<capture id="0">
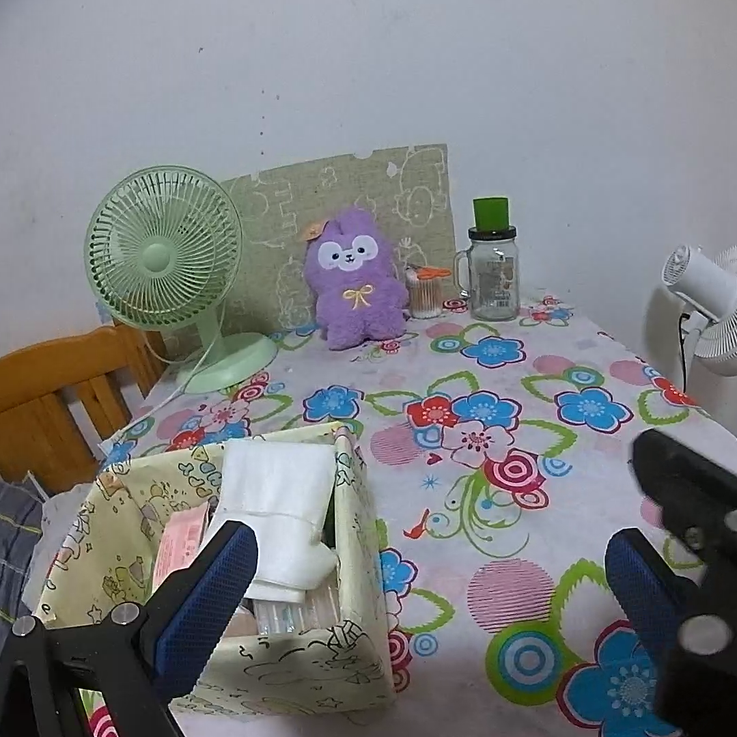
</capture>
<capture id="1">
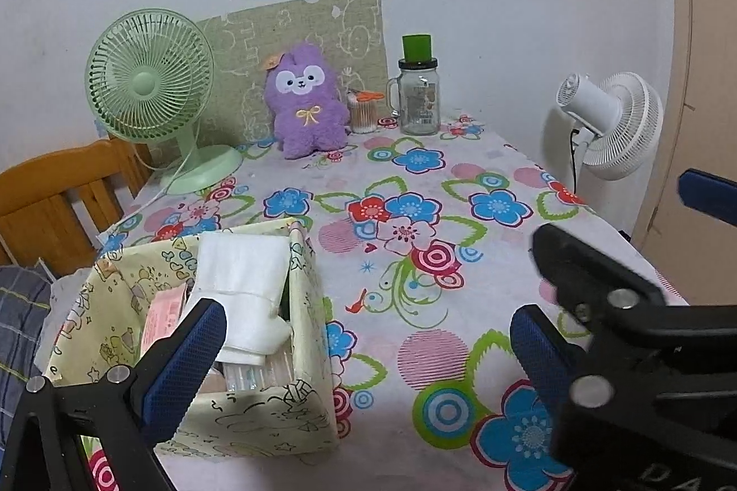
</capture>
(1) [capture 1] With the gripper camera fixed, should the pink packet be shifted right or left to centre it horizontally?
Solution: right
